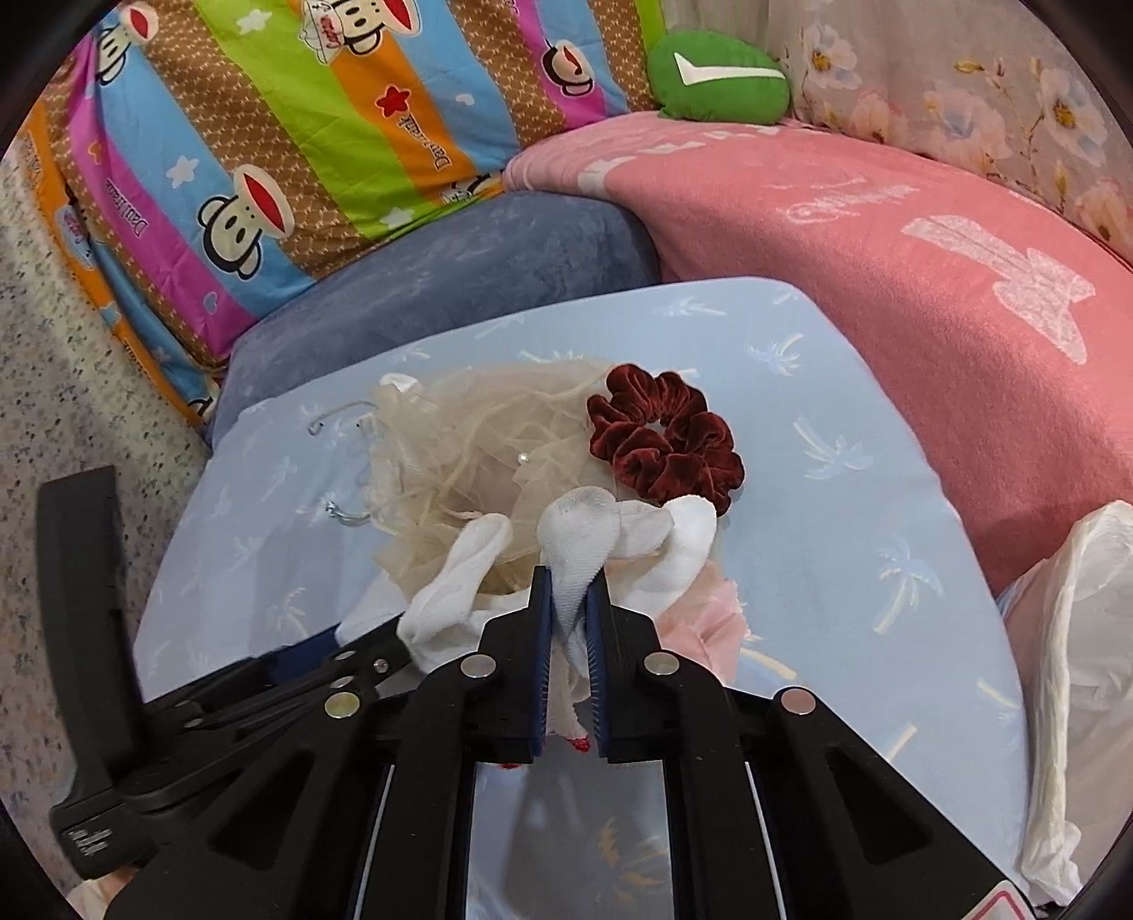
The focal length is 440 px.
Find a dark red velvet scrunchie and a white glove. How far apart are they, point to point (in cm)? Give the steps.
Dark red velvet scrunchie: pixel (666, 439), depth ~ 20.1 cm
White glove: pixel (578, 538), depth ~ 12.5 cm
Gap across the image ~ 5.5 cm
Depth gap = 20.1 - 12.5 = 7.6 cm
Distance = sqrt(gap across the image**2 + depth gap**2) = sqrt(5.5**2 + 7.6**2) = 9.4 cm
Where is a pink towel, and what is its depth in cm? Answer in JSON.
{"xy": [921, 319], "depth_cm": 24.3}
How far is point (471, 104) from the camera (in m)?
0.62
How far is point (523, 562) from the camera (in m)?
0.16
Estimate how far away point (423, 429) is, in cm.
19.3
